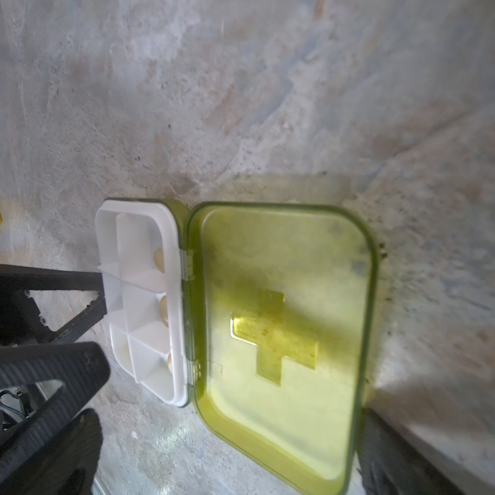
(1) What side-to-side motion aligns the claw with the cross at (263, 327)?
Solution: Looks like 1.6 cm right.
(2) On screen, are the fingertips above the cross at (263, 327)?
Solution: No.
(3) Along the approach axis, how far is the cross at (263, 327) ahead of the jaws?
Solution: Roughly 2.9 cm.
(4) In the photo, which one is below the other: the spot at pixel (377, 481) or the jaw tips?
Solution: In the photo, the spot at pixel (377, 481) is below the jaw tips.
